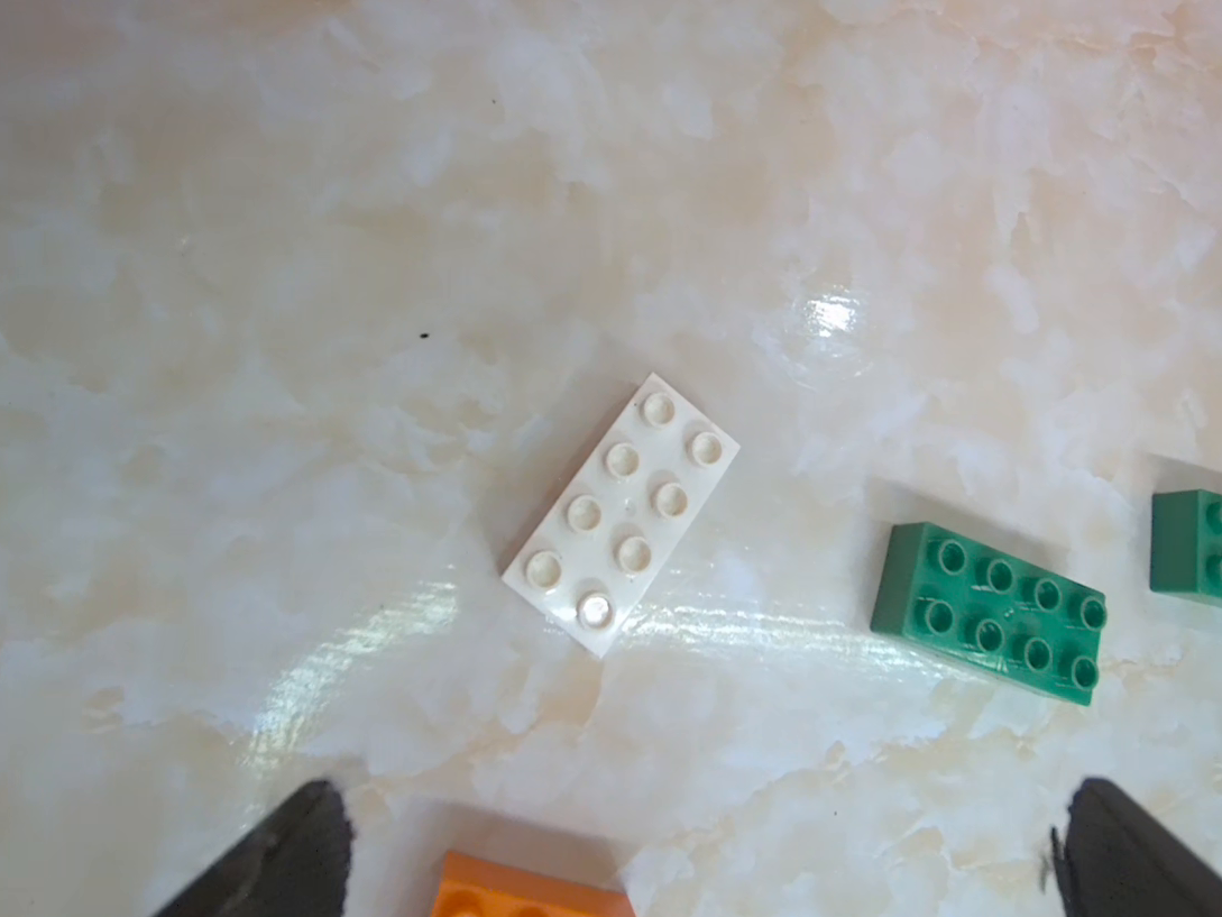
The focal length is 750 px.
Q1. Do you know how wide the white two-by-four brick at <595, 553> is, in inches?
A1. 1.2

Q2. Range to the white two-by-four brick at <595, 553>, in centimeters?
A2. 19.2

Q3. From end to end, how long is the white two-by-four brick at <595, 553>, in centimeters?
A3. 6.3

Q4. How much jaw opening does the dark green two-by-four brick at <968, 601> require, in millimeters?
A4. 31

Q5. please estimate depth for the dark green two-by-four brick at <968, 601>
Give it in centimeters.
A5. 21.7

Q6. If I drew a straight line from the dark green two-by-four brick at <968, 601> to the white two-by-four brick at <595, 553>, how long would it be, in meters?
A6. 0.108

